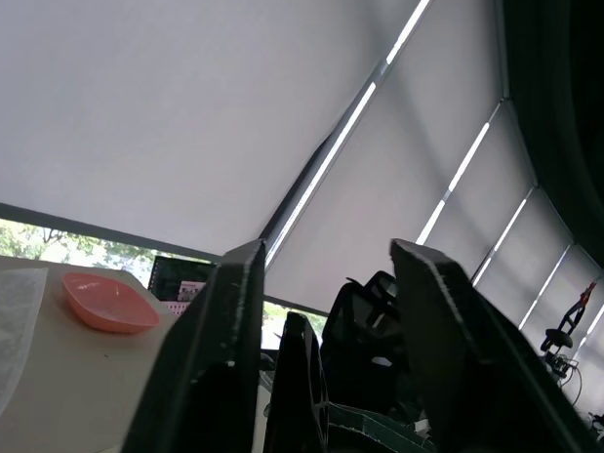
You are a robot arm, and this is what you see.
Question: The point at 320,116 is how far from the camera?
A. 2469 mm B. 5087 mm C. 582 mm D. 1198 mm
Answer: D

Question: the depth at the point at 25,15?
A. 848 mm B. 579 mm
Answer: B

Question: Of the two, the point at 76,182 and the point at 223,52, which one is farther back?
A. the point at 223,52 B. the point at 76,182
Answer: A

Question: How long would a straight line from the point at 76,182 to the point at 60,206 be?
A. 12 mm B. 6 mm C. 56 mm D. 26 mm
Answer: C

Question: distance the point at 223,52 and the point at 71,25
A. 324 mm B. 173 mm
Answer: A

Question: I'd like the distance from the camera to the point at 60,206.
A. 1354 mm B. 742 mm
Answer: B

Question: Check: the point at 71,25 nearer than 1000 mm to camera?
A. Yes B. No
Answer: A

Question: Estimate the real-world distance between the point at 25,15 and the point at 161,195.
A. 719 mm B. 437 mm
Answer: B

